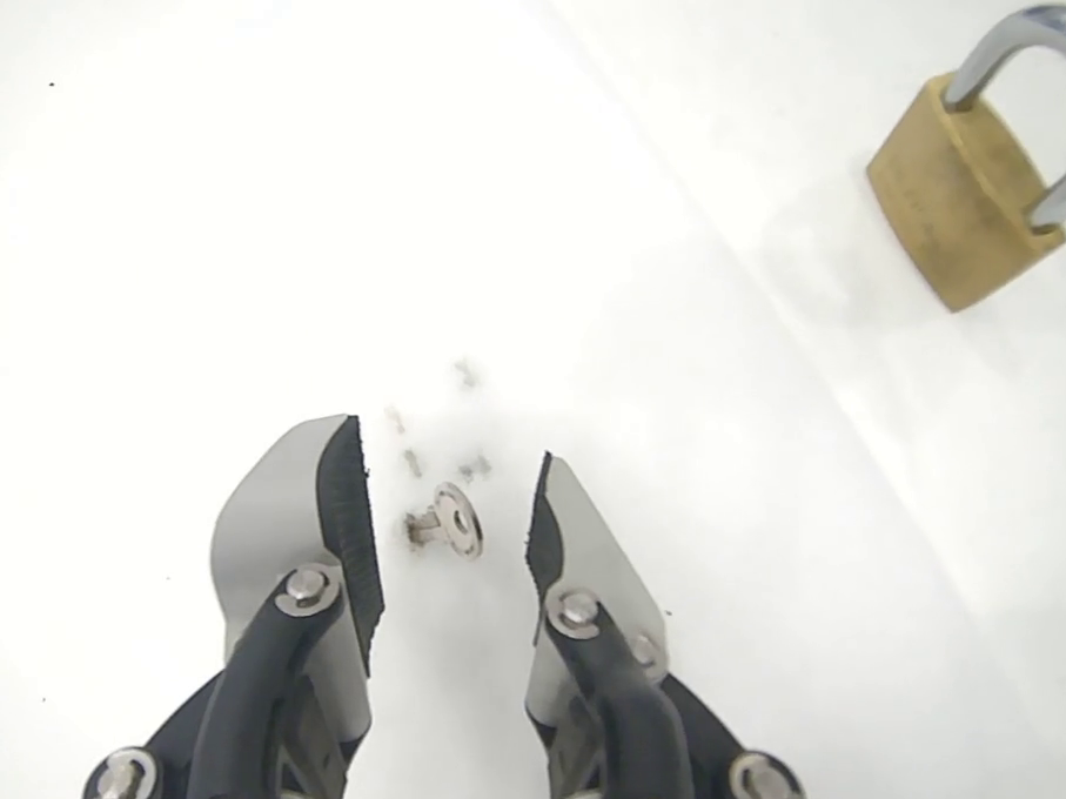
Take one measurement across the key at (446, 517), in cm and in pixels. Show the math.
True size ≈ 1.7 cm
Endpoints: (442, 543), (452, 484)
Apparent size = √((452 - 442)² + (543 - 484)²) = 60 px
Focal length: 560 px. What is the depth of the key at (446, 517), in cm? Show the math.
Depth = focal length × true size / apparent size = 560 × 1.7 / 60 = 15.9 cm
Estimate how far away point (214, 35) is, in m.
0.205
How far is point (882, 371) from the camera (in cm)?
14.0
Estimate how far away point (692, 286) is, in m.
0.153
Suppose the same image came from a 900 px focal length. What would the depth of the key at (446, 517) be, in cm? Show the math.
Depth = focal length × true size / apparent size = 900 × 1.7 / 60 = 25.5 cm
